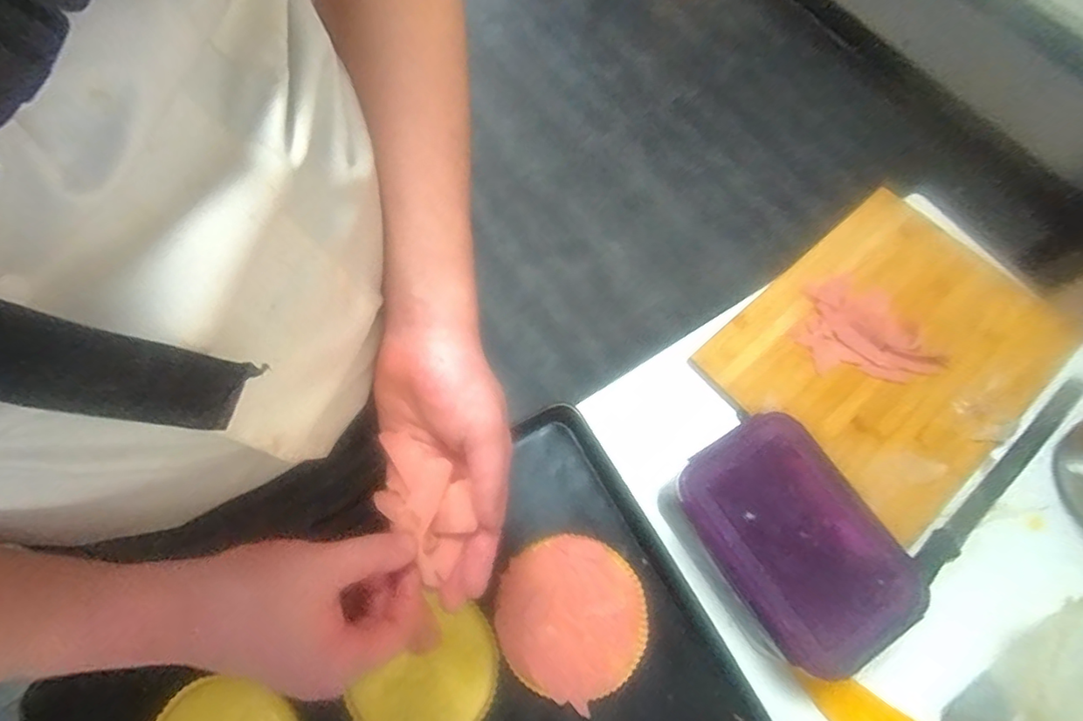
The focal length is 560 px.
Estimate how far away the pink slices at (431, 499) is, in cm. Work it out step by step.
Endpoints: (381, 433), (460, 559)
Actual size ≈ 9.8 cm
Size in pixels = √((460 − 381)² + (559 − 433)²) = 149 px
Distance from the camera = focal length × actual size ÷ size in pixels = 560 × 9.8 ÷ 149 = 36.8 cm
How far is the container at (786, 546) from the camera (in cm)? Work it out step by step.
Endpoints: (710, 443), (882, 651)
Actual size ≈ 26.9 cm
Size in pixels = √((882 − 710)² + (651 − 443)²) = 270 px
Distance from the camera = focal length × actual size ÷ size in pixels = 560 × 26.9 ÷ 270 = 55.8 cm
